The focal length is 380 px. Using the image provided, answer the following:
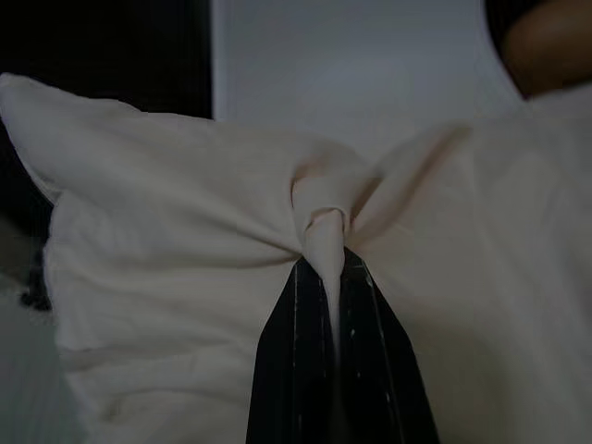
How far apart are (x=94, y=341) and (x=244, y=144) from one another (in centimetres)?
8.8

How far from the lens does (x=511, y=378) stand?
0.326 ft

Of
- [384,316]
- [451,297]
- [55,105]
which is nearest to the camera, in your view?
[384,316]

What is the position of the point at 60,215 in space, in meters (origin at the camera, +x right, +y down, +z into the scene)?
(-0.096, -0.002, 0.153)

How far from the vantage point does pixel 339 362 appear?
74mm

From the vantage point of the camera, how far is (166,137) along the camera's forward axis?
14.5 cm

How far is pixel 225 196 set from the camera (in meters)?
0.125

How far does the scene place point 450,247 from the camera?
0.124 m

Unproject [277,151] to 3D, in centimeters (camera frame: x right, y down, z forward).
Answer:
(-0.7, -2.5, 13.8)

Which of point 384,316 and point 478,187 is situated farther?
point 478,187

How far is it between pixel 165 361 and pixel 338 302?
7.3cm

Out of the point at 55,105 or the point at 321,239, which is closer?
the point at 321,239

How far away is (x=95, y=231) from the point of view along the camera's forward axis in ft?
0.473

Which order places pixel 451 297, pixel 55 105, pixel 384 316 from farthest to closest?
pixel 55 105 → pixel 451 297 → pixel 384 316

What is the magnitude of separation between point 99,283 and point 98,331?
0.056 ft

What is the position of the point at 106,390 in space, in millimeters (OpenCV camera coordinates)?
(-64, 57, 126)

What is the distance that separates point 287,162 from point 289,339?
0.235 ft

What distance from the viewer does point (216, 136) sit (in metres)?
0.147

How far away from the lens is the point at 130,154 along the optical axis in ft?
0.451

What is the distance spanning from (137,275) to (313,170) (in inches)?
2.84

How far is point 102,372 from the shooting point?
129mm

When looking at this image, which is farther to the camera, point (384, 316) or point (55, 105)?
point (55, 105)

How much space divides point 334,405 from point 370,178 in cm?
7.8
